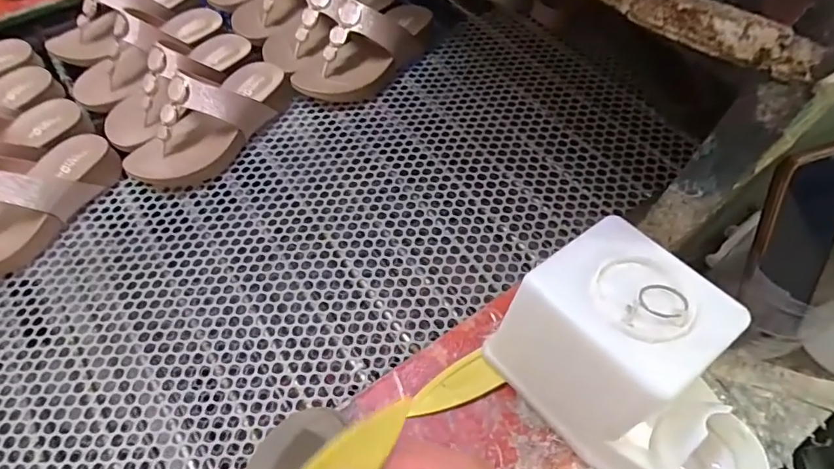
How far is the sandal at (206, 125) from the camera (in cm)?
57.3
